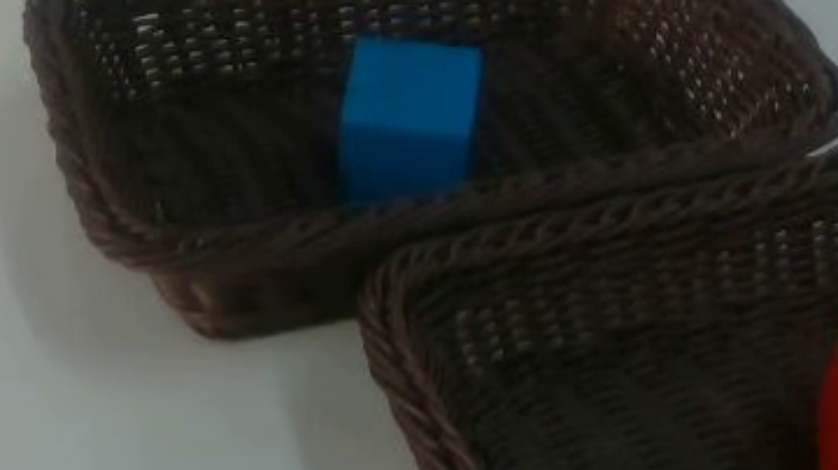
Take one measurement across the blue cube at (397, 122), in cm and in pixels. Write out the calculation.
Real size ≈ 4.8 cm
Opposite edges: (344, 117), (471, 131)
Size in pixels = sqrt((471 - 344)^2 + (131 - 117)^2) = 128 px
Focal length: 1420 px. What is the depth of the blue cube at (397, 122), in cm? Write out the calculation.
Depth = focal length * real size / size in pixels = 1420 * 4.8 / 128 = 53.2 cm
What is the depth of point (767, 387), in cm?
51.8
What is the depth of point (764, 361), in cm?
52.7
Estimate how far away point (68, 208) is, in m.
0.60
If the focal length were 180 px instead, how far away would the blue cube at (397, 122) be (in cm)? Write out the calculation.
Depth = focal length * real size / size in pixels = 180 * 4.8 / 128 = 6.8 cm
